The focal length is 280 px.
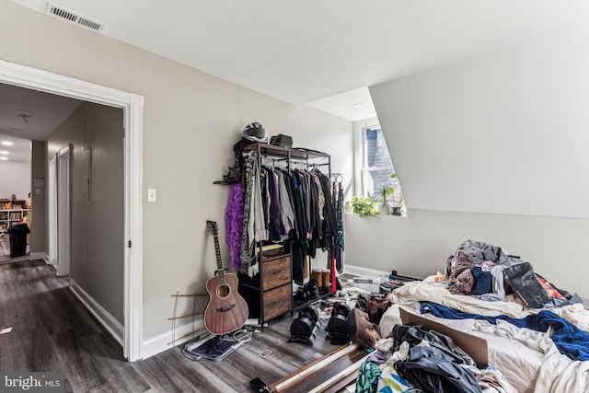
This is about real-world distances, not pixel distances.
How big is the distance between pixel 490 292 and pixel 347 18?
235cm

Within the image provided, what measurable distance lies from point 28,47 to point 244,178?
177 centimetres

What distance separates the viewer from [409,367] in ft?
3.93

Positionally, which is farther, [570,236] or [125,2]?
[570,236]

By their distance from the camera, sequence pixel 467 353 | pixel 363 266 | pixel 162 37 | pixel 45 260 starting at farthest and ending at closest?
pixel 45 260 > pixel 363 266 > pixel 162 37 > pixel 467 353

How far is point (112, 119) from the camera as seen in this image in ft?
9.16

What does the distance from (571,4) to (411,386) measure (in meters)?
2.46

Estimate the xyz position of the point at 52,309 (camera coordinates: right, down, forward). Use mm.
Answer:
(-2796, 1310, 3279)

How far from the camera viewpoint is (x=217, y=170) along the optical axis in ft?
9.46

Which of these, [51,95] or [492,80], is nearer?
[492,80]

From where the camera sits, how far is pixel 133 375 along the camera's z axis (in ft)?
6.78

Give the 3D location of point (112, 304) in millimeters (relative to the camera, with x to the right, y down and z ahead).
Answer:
(-1823, 1080, 2842)

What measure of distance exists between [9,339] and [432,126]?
15.1 ft

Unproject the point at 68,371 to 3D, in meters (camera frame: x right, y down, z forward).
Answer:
(-1.69, 1.31, 2.12)

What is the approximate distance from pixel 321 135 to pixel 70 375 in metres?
3.74

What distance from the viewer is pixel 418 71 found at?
109 inches

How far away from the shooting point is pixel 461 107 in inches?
110

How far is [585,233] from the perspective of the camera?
2.86 m

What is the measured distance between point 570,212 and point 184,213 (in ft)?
12.6

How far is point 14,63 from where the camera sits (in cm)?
175

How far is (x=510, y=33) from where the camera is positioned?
6.99ft

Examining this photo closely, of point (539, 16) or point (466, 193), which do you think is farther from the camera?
point (466, 193)

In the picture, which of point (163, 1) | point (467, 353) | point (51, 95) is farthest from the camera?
point (51, 95)
